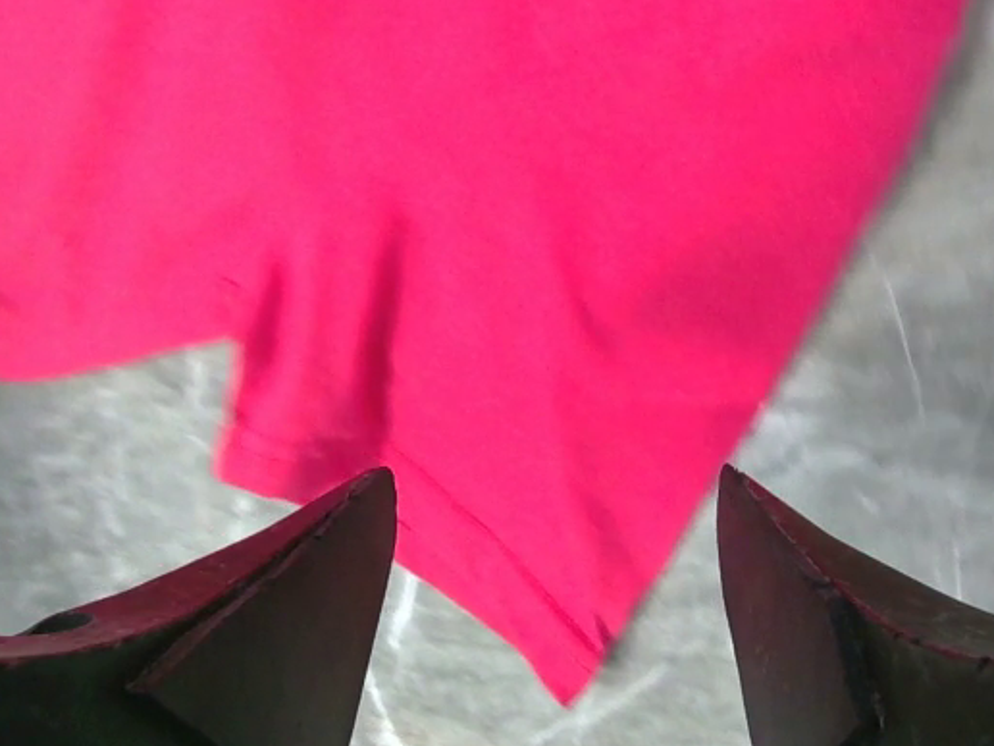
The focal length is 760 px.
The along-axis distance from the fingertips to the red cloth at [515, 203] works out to 0.083 meters.
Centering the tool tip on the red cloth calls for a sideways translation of 0.012 meters to the left.
